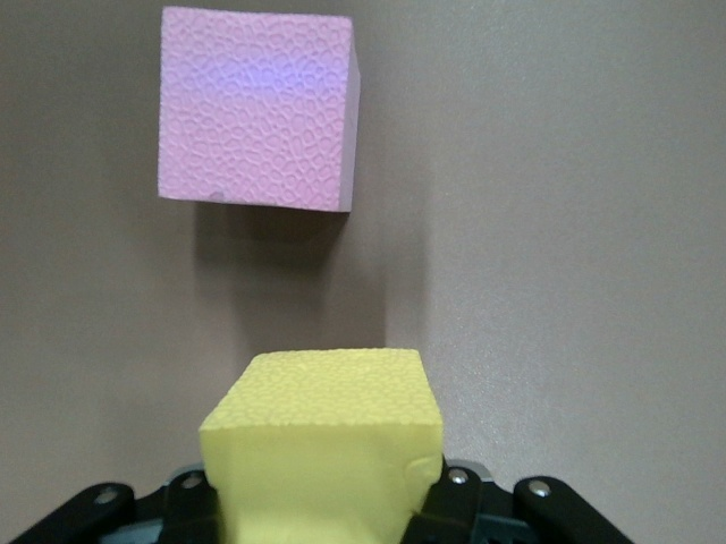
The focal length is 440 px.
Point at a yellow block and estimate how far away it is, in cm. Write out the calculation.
Position in the image: (321, 444)
Edge pixels: (201, 446), (441, 446)
Size in pixels = 441 − 201 = 240 px
True size ≈ 6.3 cm
Distance from the camera = focal length × true size / size in pixels = 440 × 6.3 / 240 = 11.6 cm
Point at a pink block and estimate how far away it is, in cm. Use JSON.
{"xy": [261, 87], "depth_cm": 13.8}
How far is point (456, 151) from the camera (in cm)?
19.7
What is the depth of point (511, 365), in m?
0.207
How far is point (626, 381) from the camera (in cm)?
20.6
